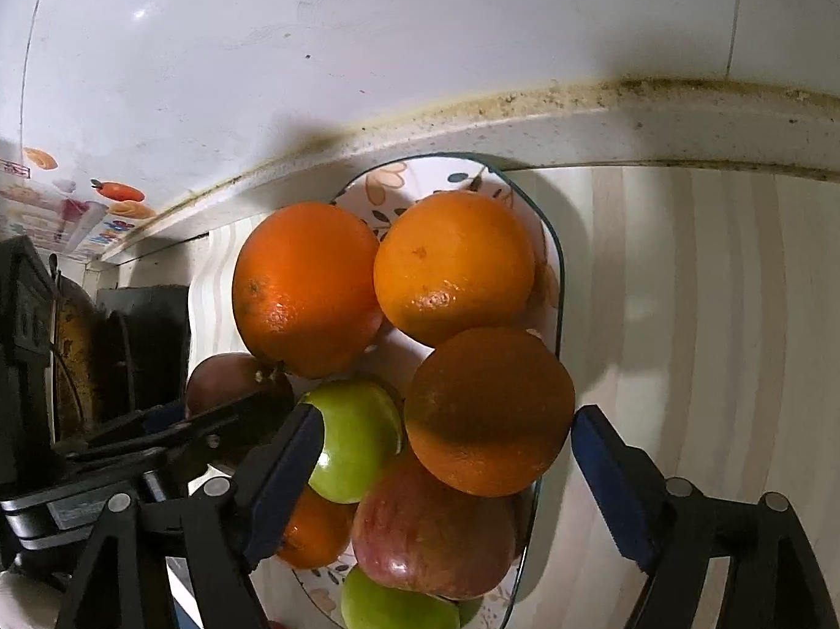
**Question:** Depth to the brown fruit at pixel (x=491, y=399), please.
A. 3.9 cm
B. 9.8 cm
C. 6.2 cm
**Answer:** B.

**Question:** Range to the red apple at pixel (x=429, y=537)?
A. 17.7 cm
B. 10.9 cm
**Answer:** B.

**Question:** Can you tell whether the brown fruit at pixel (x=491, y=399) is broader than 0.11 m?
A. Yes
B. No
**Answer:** B.

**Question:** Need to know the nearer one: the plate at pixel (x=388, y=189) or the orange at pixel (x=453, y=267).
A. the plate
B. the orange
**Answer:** B.

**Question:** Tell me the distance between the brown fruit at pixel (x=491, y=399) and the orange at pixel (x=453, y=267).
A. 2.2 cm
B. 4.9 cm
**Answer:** B.

